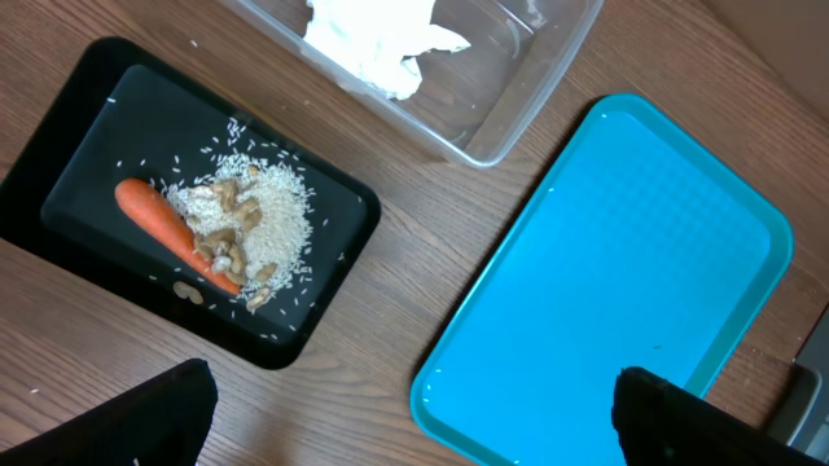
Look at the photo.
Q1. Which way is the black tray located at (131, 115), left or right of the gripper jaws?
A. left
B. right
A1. A

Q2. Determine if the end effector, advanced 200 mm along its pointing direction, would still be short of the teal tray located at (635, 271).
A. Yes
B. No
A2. A

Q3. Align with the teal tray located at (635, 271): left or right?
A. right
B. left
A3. A

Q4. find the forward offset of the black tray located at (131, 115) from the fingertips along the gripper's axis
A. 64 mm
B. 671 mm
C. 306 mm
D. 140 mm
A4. C

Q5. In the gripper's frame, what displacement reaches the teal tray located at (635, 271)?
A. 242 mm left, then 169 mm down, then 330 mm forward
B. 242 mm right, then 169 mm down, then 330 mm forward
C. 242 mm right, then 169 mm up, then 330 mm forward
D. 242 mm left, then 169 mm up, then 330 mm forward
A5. B

